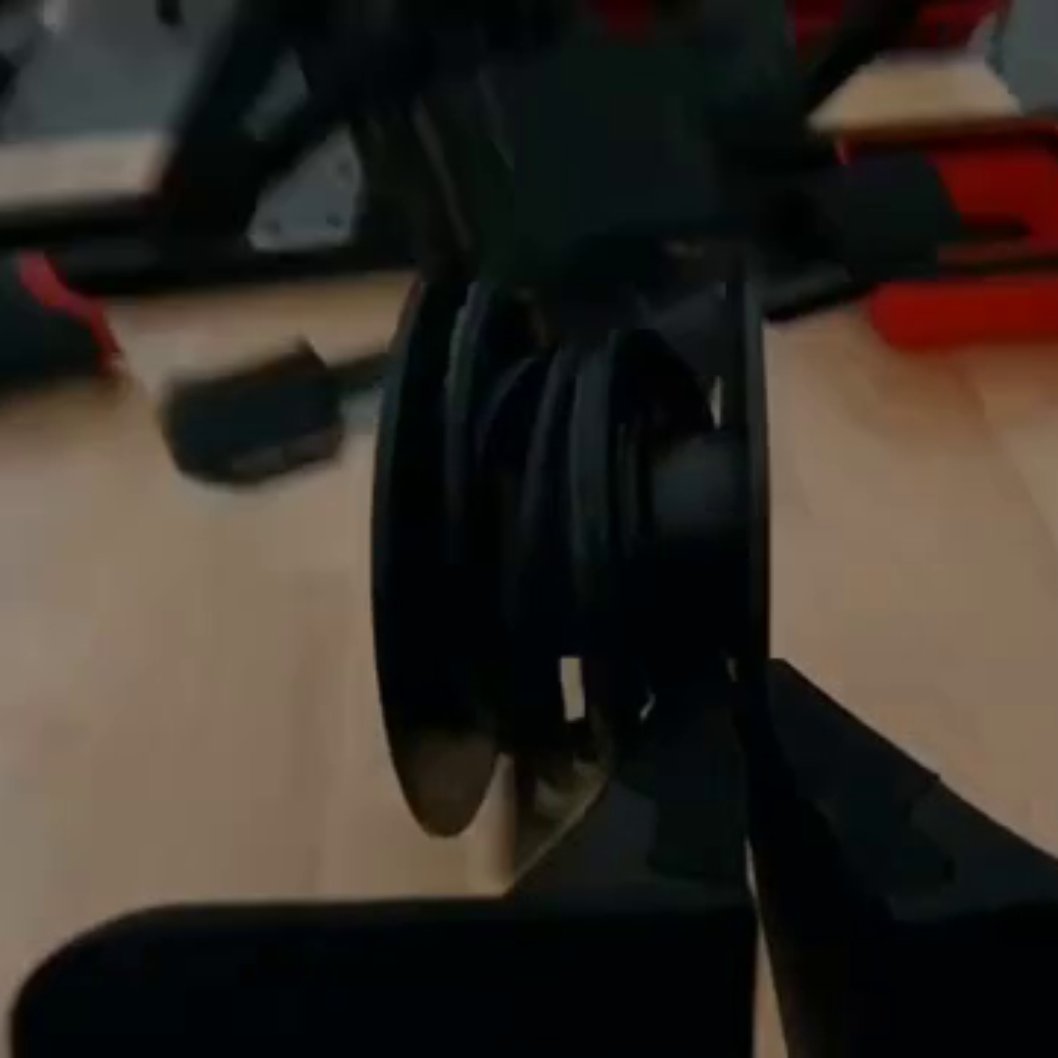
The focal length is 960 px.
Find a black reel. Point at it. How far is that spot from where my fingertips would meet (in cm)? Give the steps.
Where the fingertips would meet: at (750, 703), depth ≈ 11.0 cm
Black reel: at (574, 436), depth ≈ 11.1 cm
Forward = object depth - fingertip depth = 11.1 - 11.0 = 0.1 cm
Right of the fingertips ≈ -2.0 cm
Down from the fingertips ≈ -3.1 cm
Straight-line distance = √(forward² + right² + down²) = √(0.1² + (-2.0)² + (-3.1)²) = 3.7 cm
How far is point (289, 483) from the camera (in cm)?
38.5
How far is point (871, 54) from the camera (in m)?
0.436
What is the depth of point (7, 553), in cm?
36.5
